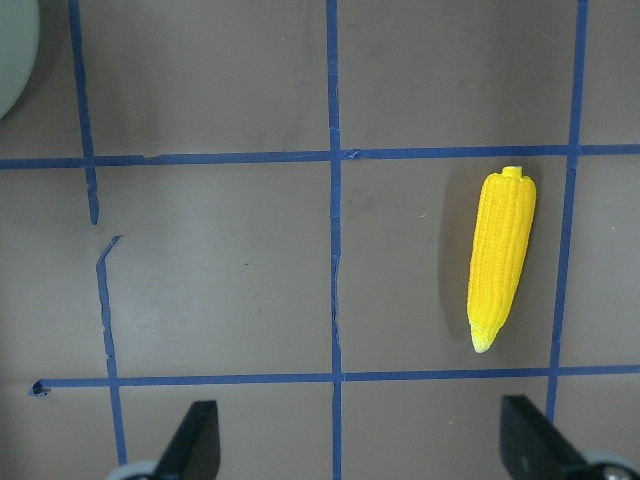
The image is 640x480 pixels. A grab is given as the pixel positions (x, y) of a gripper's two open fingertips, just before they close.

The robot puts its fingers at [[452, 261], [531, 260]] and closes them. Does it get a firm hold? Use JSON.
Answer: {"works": true}

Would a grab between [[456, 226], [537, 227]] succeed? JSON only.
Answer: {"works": true}

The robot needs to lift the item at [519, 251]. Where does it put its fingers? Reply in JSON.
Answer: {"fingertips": [[458, 255], [526, 259]]}

